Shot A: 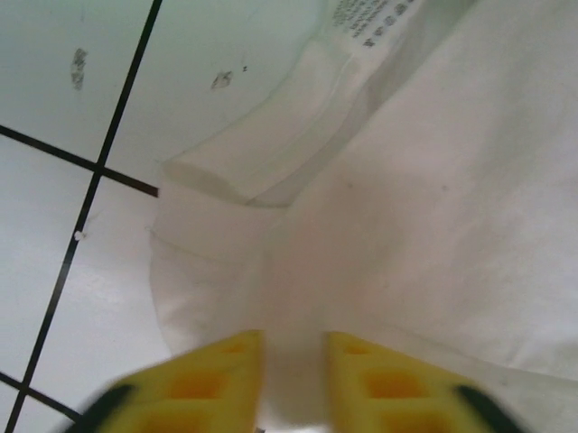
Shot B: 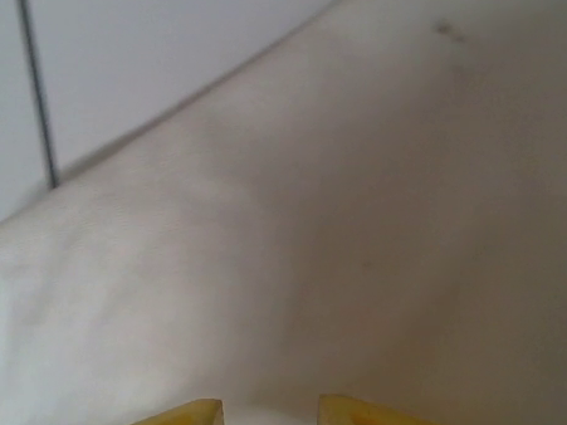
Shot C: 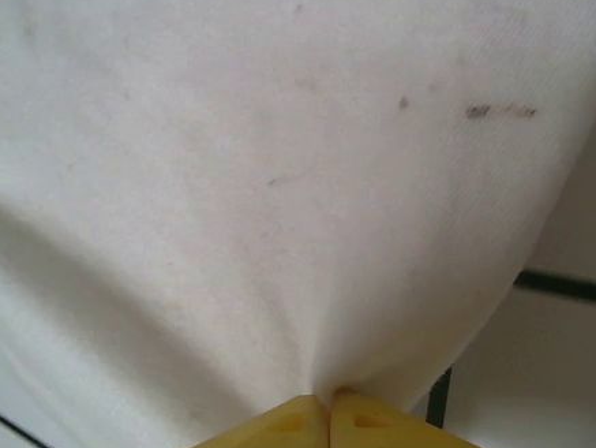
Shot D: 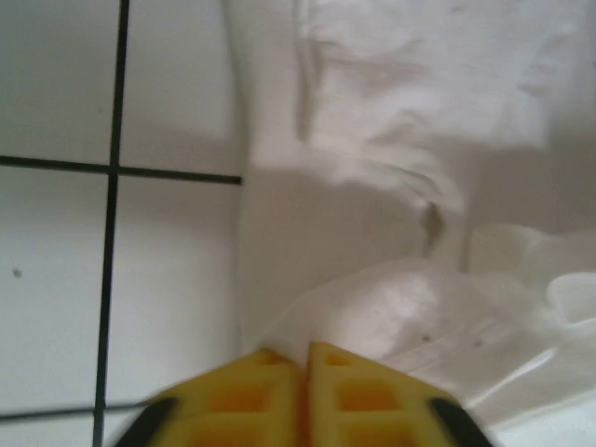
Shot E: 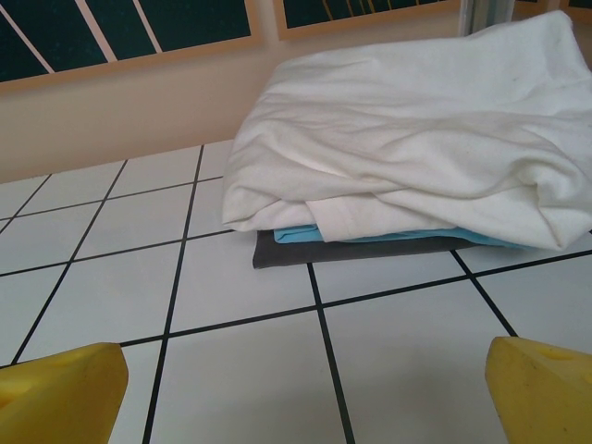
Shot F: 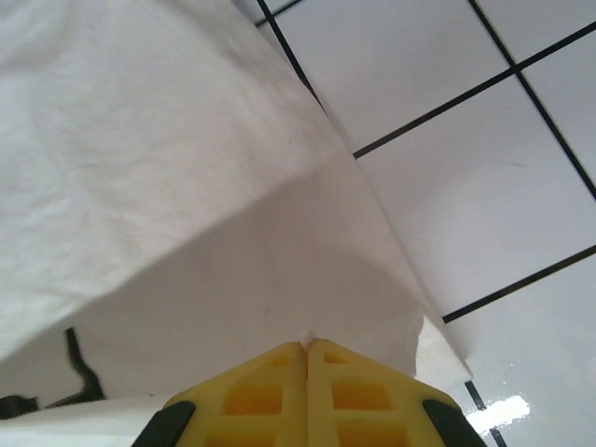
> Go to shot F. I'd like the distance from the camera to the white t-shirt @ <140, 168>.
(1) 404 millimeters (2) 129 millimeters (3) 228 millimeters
3
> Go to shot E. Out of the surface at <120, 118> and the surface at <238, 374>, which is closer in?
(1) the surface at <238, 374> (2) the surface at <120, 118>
1
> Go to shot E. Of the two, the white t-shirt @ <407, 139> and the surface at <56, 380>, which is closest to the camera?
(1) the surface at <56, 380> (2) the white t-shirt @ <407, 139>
1
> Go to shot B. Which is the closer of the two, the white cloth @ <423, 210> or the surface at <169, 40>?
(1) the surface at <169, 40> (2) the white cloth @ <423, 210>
2
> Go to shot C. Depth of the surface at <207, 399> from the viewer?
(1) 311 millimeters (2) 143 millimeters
2
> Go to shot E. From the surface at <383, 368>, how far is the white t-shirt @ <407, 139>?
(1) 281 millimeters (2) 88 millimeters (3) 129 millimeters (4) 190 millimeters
3
